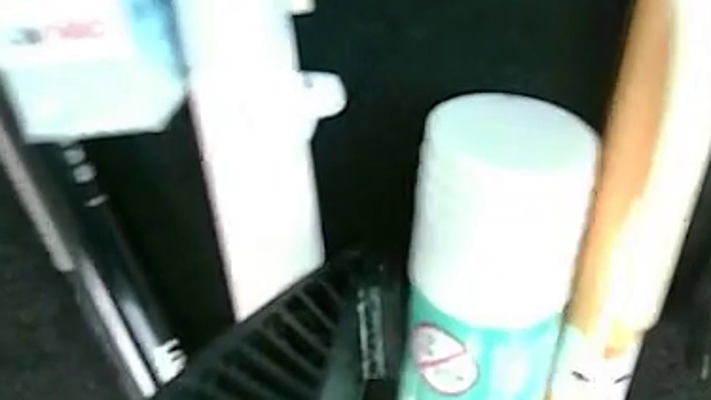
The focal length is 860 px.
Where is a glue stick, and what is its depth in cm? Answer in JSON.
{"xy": [492, 205], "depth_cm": 11.6}
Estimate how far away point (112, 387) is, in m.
0.161
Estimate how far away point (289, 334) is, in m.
0.110
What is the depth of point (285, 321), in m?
0.110
